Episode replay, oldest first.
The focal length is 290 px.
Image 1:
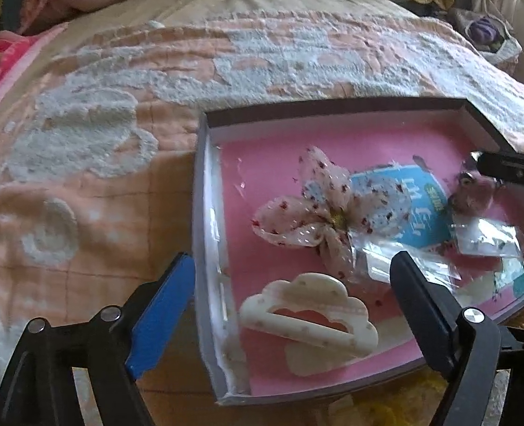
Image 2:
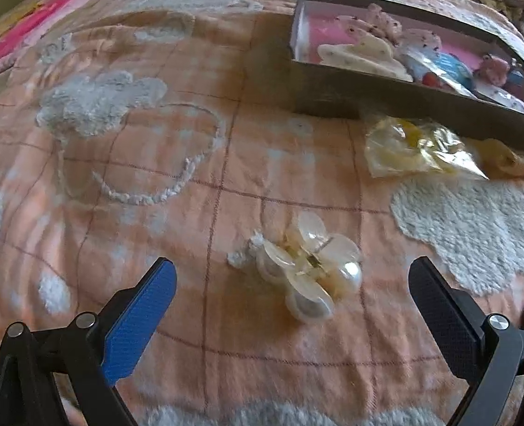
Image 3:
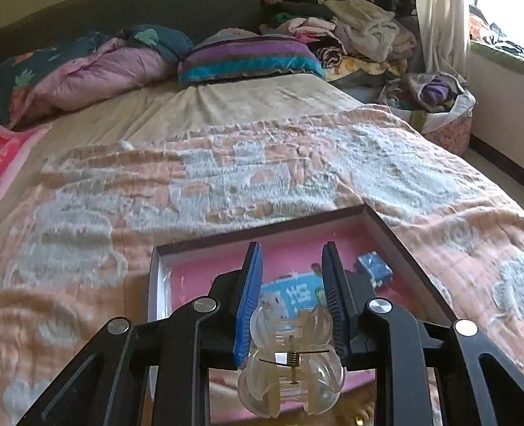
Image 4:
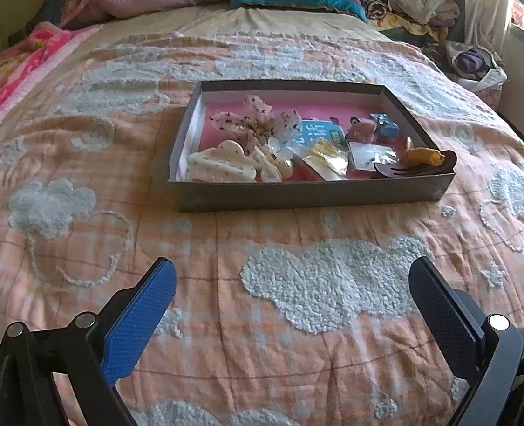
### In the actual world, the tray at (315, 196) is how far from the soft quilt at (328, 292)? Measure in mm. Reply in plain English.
Straight line: 90 mm.

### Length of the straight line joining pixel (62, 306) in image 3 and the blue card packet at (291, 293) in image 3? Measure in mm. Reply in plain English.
The distance is about 299 mm.

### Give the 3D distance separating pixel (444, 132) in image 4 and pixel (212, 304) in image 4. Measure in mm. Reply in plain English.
The distance is about 426 mm.

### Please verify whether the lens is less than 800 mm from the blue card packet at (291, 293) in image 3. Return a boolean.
true

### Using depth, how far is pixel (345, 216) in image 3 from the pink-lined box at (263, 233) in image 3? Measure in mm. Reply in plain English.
Close to 118 mm.

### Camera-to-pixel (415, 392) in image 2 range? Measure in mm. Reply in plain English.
I'd estimate 104 mm.

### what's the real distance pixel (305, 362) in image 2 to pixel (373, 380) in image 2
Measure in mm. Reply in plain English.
33 mm

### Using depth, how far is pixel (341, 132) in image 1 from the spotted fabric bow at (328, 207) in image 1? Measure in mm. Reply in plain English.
roughly 117 mm

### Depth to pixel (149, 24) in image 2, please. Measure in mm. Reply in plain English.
Somewhere near 272 mm.

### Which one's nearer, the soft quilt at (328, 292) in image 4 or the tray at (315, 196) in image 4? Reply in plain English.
the soft quilt

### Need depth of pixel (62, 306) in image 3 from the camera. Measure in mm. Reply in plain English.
That's 294 mm.

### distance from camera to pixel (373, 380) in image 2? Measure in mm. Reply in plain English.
About 109 mm.

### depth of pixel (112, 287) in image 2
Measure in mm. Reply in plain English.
128 mm from the camera.

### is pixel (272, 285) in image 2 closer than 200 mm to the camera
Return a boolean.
true

